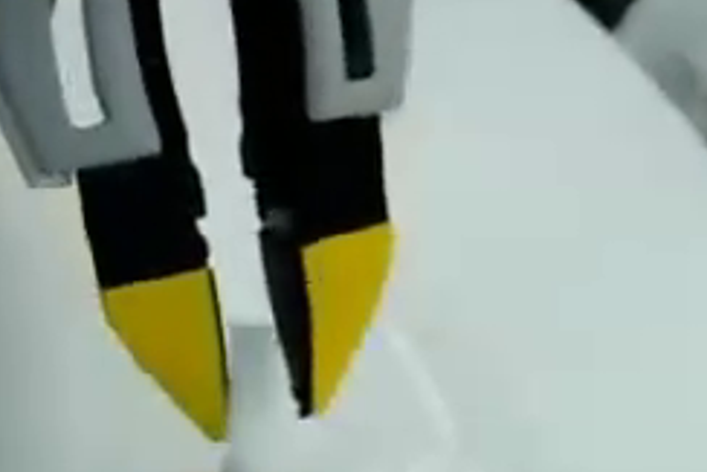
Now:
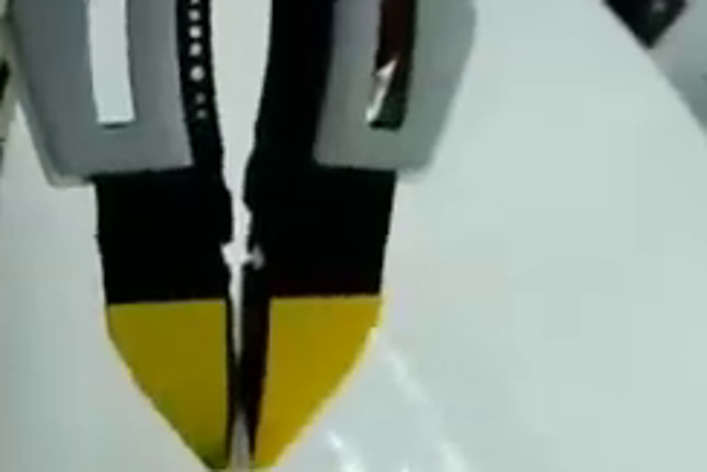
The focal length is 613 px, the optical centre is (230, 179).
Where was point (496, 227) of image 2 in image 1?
[465, 216]
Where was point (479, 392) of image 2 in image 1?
[460, 375]
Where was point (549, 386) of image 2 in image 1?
[532, 364]
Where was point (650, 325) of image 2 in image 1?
[632, 296]
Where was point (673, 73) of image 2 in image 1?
[639, 54]
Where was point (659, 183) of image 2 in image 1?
[630, 159]
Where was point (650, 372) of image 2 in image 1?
[637, 341]
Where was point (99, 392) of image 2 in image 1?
[82, 403]
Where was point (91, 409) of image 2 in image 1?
[75, 420]
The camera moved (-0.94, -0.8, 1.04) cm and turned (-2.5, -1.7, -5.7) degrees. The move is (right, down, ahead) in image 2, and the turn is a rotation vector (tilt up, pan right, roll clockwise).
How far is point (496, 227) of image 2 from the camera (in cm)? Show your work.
Same point in image 1: (465, 216)
Lens distortion: too large to triangulate
Depth by eye ≈ 38.3 cm
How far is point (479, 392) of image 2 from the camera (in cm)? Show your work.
Same point in image 1: (460, 375)
Lens distortion: too large to triangulate
Depth by eye ≈ 28.1 cm
